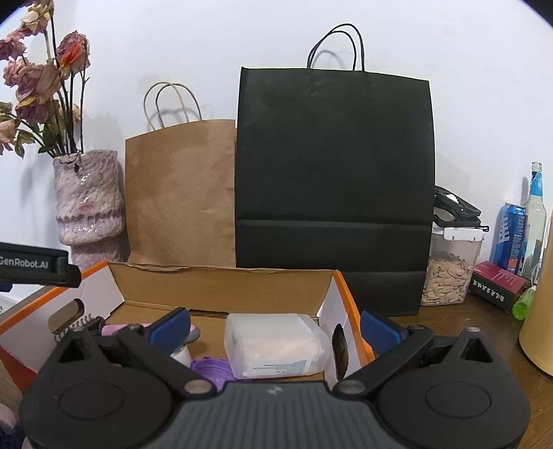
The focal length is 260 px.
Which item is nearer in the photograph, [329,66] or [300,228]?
[300,228]

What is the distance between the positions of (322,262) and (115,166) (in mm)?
371

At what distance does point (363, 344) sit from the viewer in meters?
0.16

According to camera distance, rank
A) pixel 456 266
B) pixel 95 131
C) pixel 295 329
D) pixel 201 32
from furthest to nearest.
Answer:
pixel 95 131 → pixel 201 32 → pixel 456 266 → pixel 295 329

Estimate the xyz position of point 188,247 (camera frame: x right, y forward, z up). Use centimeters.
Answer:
(-12.9, 36.8, -3.3)

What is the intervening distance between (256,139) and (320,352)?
246 mm

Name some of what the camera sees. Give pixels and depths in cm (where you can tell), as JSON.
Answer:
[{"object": "plain white wall", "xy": [451, 83], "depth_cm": 36.4}, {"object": "glass bottle", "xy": [535, 213]}, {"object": "cloudy plastic tub", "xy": [275, 346], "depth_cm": 20.7}, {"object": "blue can", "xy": [511, 237]}, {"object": "black bag", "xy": [333, 185], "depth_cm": 30.9}]

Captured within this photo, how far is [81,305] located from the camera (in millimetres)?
254

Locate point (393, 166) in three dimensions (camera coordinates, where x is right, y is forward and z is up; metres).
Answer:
(0.144, 0.296, 0.074)

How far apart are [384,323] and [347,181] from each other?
0.755ft

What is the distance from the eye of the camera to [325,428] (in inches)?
1.53

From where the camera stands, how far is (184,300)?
0.33m

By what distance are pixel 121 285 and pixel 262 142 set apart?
0.945 feet

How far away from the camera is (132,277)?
13.09 inches

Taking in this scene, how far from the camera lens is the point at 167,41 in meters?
0.38

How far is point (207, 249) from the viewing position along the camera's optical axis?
36.6 cm

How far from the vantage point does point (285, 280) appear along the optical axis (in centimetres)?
31.3

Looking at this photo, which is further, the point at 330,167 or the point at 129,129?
the point at 129,129
